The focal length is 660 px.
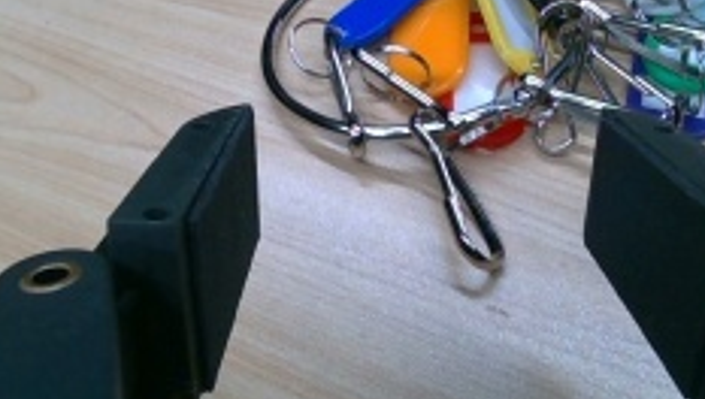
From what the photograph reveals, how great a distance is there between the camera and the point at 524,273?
0.136 m

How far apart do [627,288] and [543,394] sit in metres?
0.038

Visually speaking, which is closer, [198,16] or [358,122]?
[358,122]

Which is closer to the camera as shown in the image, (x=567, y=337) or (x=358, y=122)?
(x=567, y=337)

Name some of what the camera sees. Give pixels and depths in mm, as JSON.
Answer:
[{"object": "tags", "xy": [503, 7], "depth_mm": 159}]

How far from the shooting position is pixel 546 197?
0.145 m

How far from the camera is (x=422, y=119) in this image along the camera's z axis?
14.5cm

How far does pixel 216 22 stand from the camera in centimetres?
19.2

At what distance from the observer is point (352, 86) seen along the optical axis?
0.169 m

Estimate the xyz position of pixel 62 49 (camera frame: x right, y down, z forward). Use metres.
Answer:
(-0.086, -0.044, 0.193)

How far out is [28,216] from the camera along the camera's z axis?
0.523 feet

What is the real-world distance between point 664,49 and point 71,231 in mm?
147

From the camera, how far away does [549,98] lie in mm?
148

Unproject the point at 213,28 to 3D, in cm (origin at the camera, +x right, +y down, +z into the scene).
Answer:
(-4.1, -5.0, 19.1)

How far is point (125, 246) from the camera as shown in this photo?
72 millimetres

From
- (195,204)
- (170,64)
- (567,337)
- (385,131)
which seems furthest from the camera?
(170,64)

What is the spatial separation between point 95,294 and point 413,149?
101mm
